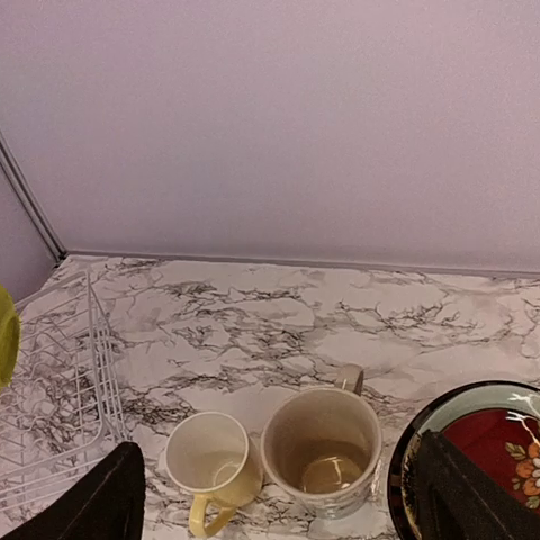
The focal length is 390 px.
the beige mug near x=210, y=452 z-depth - 36.8 cm
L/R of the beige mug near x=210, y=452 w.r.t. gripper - left
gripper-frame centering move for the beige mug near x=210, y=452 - left: 6.4 cm / down: 24.7 cm
